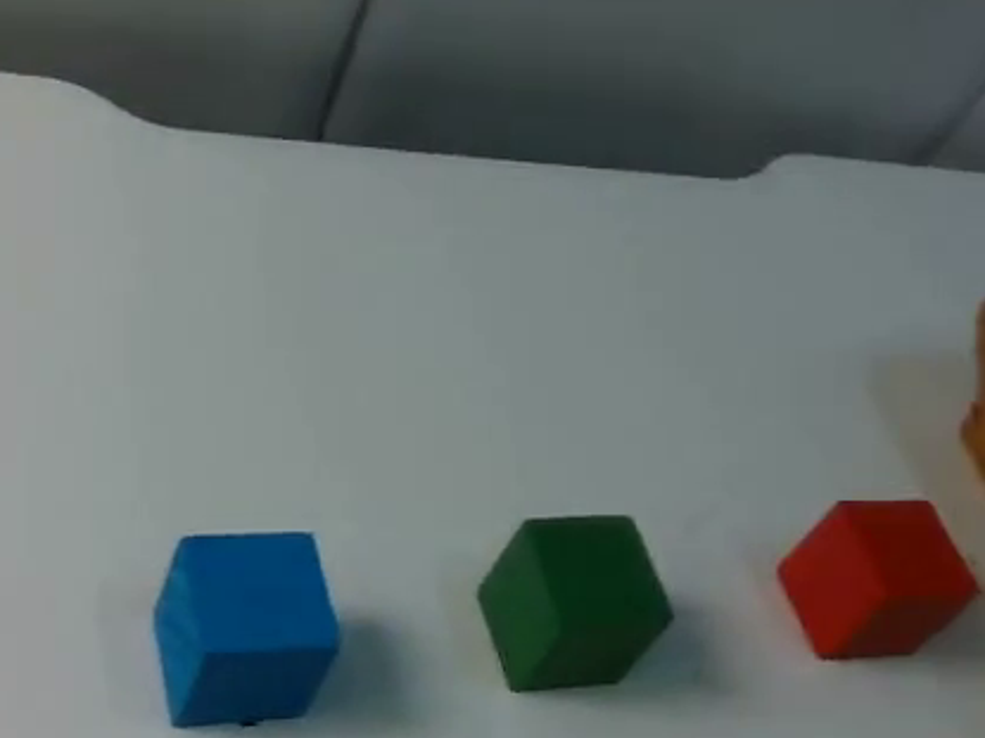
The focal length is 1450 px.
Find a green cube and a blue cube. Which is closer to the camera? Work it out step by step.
Green cube: at (570, 596), depth ≈ 53.7 cm
Blue cube: at (250, 632), depth ≈ 48.5 cm
Compare the depths: 48.5 < 53.7
Closer to the camera: blue cube
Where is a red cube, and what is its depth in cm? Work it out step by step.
Pixel: (877, 577)
Edge pixels: (838, 503), (912, 651)
Span in the image = sqrt((912 - 838)^2 + (651 - 503)^2) = 165 px
Actual span ≈ 7.4 cm
Depth = focal length * actual span / span in the image = 1450 * 7.4 / 165 = 65.0 cm
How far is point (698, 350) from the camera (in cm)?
73.3
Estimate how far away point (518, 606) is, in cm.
56.0
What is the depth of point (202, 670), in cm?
48.4
